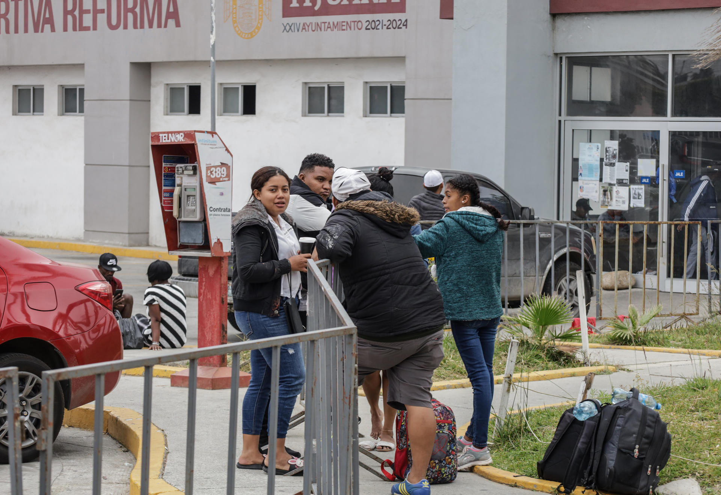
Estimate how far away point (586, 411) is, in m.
9.52
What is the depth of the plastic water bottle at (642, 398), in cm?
970.3
